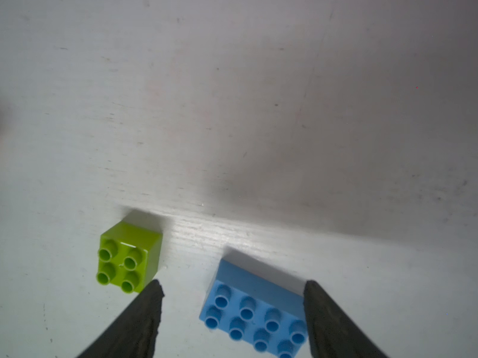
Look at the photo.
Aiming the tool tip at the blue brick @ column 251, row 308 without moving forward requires 0.5 inches to the right and 1.1 inches down.
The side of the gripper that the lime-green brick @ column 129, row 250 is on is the left.
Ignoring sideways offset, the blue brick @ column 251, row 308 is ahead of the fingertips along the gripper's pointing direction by 0.4 inches.
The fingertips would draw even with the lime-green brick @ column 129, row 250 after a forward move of 1.1 inches.
